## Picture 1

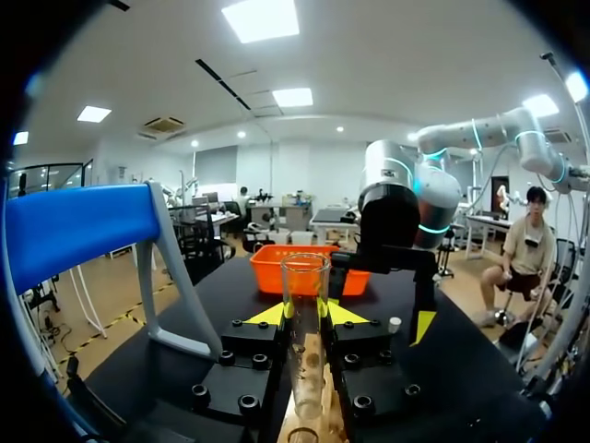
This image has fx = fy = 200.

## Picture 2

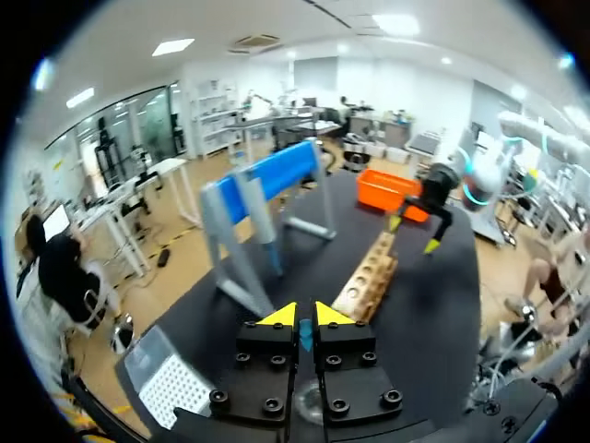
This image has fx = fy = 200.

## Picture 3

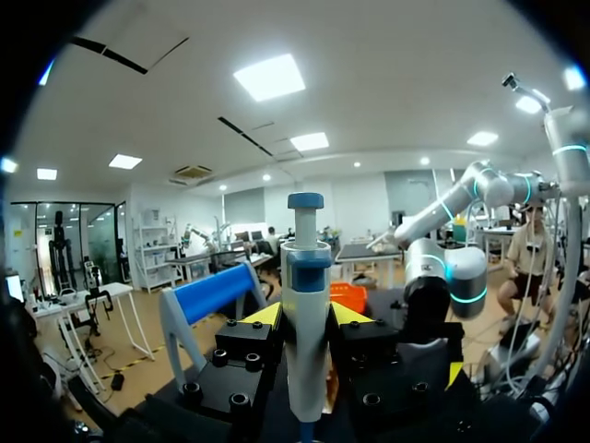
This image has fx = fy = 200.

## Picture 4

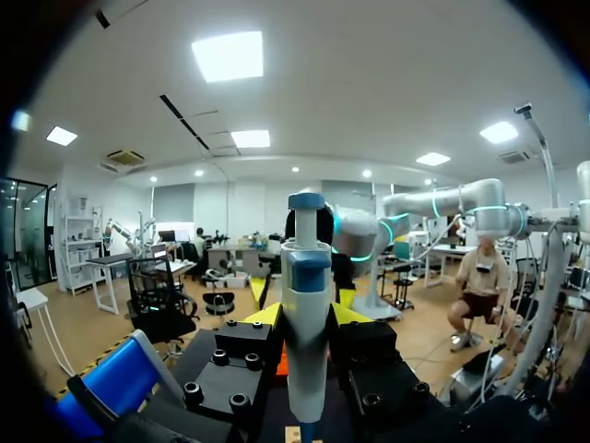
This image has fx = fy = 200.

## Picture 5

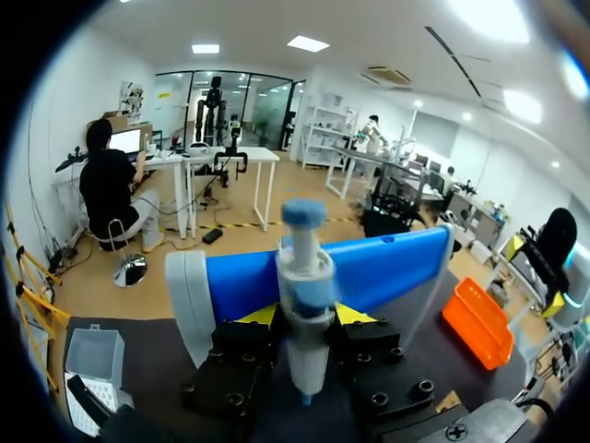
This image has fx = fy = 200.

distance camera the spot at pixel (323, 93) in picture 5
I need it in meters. 3.67 m.
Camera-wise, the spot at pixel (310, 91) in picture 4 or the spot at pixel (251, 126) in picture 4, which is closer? The spot at pixel (310, 91) in picture 4 is nearer the lens.
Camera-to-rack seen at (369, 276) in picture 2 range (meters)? Around 0.35 m.
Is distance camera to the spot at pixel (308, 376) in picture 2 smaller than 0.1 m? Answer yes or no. No
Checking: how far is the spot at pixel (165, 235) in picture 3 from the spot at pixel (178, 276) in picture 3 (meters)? I'd say 1.08 m.
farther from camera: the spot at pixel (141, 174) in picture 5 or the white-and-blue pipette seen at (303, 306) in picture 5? the spot at pixel (141, 174) in picture 5
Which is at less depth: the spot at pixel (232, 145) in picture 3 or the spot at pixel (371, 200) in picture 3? The spot at pixel (232, 145) in picture 3 is nearer the lens.
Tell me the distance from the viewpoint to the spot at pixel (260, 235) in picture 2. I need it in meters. Estimated at 0.30 m.
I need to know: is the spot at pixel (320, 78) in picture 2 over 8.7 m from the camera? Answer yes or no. No
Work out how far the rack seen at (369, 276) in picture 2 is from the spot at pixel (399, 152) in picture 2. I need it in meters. 3.63 m
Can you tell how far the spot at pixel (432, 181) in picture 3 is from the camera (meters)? It's about 4.94 m away.
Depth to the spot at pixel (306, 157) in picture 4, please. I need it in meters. About 3.78 m from the camera.
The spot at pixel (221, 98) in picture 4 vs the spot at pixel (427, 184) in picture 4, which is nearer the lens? I'd say the spot at pixel (221, 98) in picture 4.
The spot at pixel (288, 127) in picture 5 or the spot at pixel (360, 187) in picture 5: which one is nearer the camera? The nearer one is the spot at pixel (360, 187) in picture 5.
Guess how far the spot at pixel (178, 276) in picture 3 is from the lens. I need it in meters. Roughly 4.14 m from the viewpoint.
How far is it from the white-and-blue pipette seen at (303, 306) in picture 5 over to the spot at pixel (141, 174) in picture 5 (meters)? Looks like 1.46 m.
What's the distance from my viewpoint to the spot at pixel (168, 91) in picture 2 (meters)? Roughly 3.21 m from the viewpoint.
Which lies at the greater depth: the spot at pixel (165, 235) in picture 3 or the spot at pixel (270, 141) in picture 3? The spot at pixel (165, 235) in picture 3 is the more distant one.
